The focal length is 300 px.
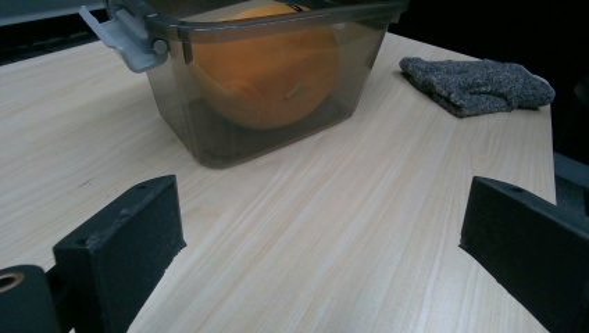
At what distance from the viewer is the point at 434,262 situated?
222 mm

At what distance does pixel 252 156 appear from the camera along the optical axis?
28.2 centimetres

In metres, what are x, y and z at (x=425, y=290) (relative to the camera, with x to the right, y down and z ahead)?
(0.090, 0.085, 0.205)

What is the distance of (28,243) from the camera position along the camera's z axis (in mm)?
202

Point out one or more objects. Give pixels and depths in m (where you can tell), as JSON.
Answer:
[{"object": "smoky clear plastic box", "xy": [264, 83]}, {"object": "grey woolly cloth", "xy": [475, 83], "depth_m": 0.397}, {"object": "grey latch", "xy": [122, 38]}]

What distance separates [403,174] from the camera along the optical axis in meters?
0.290

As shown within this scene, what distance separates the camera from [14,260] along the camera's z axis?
0.193 m

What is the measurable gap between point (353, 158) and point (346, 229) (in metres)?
0.087

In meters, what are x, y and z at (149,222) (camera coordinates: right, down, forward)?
(-0.035, 0.014, 0.073)

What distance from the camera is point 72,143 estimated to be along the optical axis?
0.278m

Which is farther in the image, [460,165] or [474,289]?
[460,165]

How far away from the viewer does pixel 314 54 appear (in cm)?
24.5

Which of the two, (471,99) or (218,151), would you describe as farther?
(471,99)

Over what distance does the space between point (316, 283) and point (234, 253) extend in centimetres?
6.0

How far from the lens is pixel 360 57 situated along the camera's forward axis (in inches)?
11.33

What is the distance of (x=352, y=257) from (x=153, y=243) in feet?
0.556

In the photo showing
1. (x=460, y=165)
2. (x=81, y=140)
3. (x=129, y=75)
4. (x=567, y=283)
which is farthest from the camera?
(x=129, y=75)

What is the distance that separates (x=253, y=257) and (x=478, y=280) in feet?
0.529
